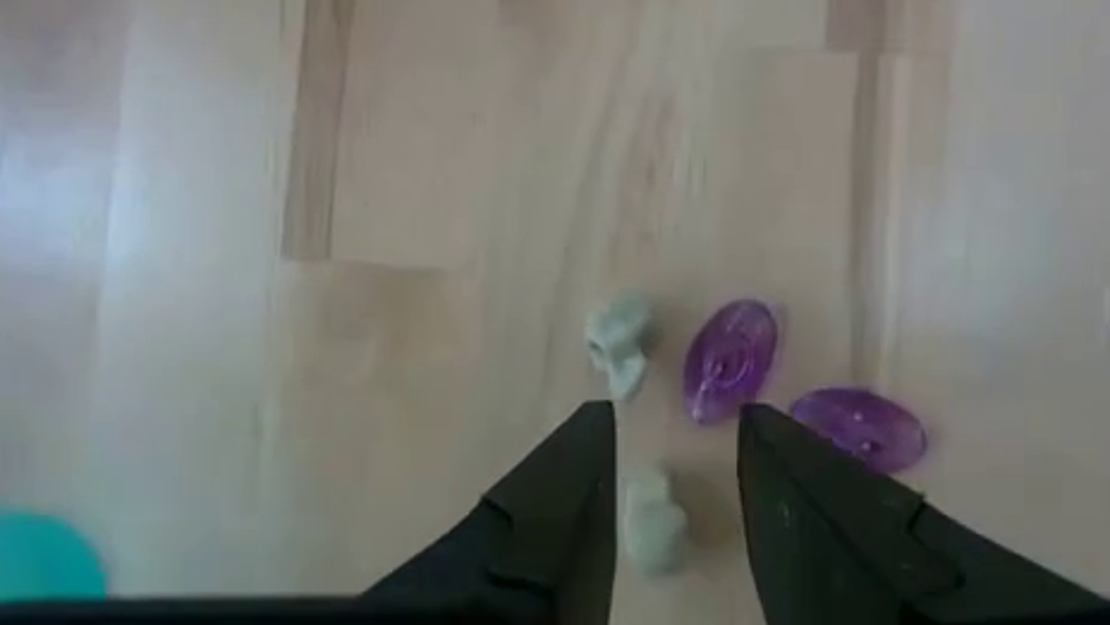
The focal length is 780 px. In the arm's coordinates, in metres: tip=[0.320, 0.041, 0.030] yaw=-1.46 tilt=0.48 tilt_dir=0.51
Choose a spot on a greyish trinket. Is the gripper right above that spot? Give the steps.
Greyish trinket: at (651, 516)
Spot straight below the gripper: (702, 421)
Offset right in the picture ≈ -0.010 m
Offset up in the picture ≈ -0.018 m
Picture right, in the arm's axes = (cos(yaw), sin(yaw)) = (cos(-1.46), sin(-1.46)) = (0.111, -0.994)
Picture up, in the arm's axes = (-sin(yaw), cos(yaw)) = (0.994, 0.111)
Move = offset right × picture right + offset up × picture up = -0.010 × (0.111, -0.994) + (-0.018) × (0.994, 0.111) = (-0.019, 0.008) m
Target = tip + move = (0.320, 0.041) + (-0.019, 0.008) = (0.301, 0.049) m
Length of the move = √((-0.019)² + 0.008²) = 0.021 m
Lined up (within 0.02 m)? 0.021 ≥ 0.02, so no
